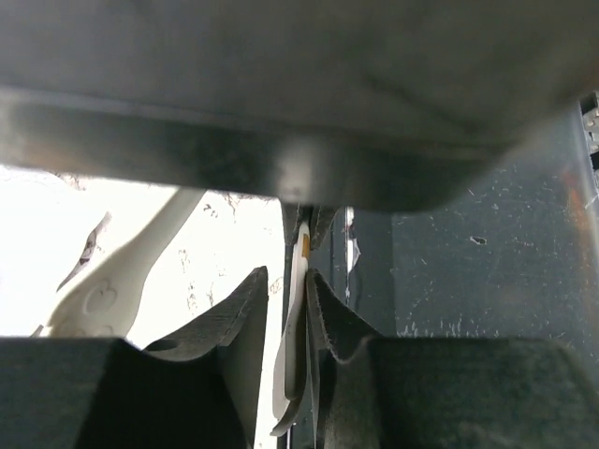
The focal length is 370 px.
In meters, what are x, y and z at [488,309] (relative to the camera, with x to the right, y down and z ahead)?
(0.246, 0.106, 0.484)

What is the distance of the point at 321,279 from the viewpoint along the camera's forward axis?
126 millimetres

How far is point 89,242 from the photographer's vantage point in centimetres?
37.5

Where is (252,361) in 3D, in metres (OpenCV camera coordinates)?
(-0.016, 0.041, 0.114)

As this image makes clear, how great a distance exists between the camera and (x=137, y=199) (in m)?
0.399

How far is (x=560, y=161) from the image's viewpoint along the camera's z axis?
1.956ft

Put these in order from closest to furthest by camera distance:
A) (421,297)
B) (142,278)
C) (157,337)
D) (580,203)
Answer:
(142,278) → (157,337) → (421,297) → (580,203)

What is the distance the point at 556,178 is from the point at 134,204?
2.041 ft

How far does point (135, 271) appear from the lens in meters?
0.141

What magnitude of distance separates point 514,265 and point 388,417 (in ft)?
1.851

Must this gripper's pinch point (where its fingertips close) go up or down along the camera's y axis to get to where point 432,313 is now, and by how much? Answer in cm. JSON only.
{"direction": "down", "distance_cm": 8.8}

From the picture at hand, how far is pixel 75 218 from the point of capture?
0.366 metres

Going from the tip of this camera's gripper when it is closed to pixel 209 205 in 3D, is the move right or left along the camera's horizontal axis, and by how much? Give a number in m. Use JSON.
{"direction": "left", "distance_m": 0.100}

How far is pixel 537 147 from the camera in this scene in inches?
23.23

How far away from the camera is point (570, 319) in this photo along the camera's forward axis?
1.694 ft

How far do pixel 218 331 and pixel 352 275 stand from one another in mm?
371

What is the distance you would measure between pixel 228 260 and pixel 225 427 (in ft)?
1.118

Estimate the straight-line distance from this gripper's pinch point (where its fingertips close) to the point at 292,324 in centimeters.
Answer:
2.8

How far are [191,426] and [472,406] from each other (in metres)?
0.048

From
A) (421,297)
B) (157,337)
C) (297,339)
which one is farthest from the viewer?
(421,297)

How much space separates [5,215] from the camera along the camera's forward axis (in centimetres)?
35.7

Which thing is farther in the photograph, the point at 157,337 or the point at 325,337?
the point at 157,337

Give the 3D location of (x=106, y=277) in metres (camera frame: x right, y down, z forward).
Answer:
(-0.069, 0.017, 0.128)

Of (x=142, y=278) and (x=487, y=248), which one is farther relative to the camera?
(x=487, y=248)

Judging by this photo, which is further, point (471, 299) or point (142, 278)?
point (471, 299)

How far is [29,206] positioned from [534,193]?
26.13 inches

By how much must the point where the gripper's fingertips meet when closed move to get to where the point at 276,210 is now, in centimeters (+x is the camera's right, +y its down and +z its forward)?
(-2.4, -4.2, 29.2)
